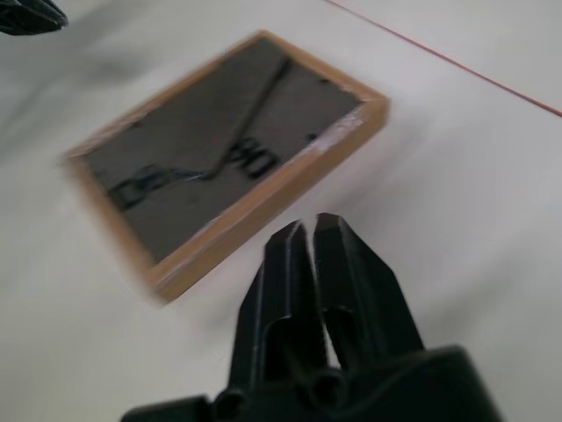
**Question:** distance from camera to the point at (187,137)? In centimeters, please.
**Answer:** 21 cm

**Question:** Depth-wise, how much farther is the point at (66,110) than the point at (181,271)? In centimeters, please.
**Answer:** 12 cm

**Question:** The point at (318,204) and the point at (187,137): distance? In centimeters, please.
**Answer:** 9 cm

**Question:** camera to the point at (318,204) distance pls
In centimeters, please.
**Answer:** 21 cm

**Question:** camera distance: the point at (142,54) less than the point at (183,193)? Answer yes or no.
**Answer:** no

**Question:** Is the gap between the camera and the point at (107,154) smaller than 10 cm? Answer yes or no.
**Answer:** no

**Question:** Let me check the distance from the point at (107,154) to the point at (66,110). In centimeters, please.
**Answer:** 11 cm

